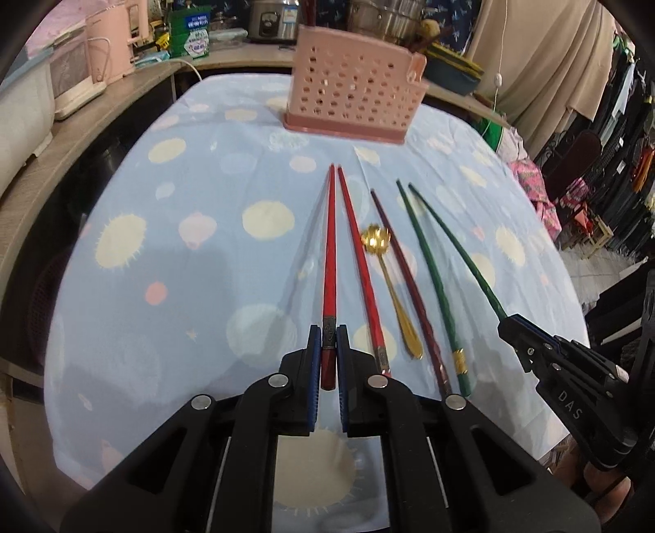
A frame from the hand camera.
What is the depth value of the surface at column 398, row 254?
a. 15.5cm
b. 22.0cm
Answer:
b.
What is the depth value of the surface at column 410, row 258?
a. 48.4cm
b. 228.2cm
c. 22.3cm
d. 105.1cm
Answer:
c.
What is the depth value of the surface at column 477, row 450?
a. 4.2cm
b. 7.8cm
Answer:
a.
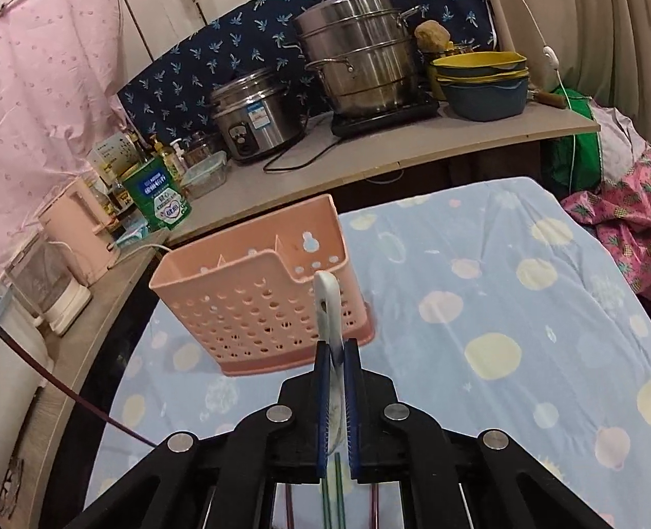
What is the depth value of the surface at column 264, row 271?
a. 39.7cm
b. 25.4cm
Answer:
b.
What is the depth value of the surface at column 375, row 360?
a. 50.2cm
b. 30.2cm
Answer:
b.
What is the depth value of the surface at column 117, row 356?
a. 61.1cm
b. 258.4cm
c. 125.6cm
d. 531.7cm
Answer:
a.
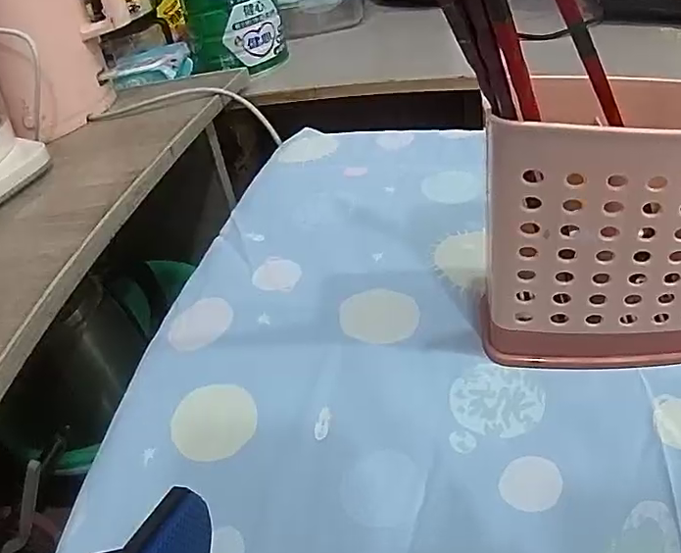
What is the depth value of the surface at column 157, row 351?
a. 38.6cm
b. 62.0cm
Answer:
a.
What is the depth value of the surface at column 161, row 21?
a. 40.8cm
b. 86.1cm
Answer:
b.
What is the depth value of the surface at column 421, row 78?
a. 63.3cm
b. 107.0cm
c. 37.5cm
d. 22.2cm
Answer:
a.
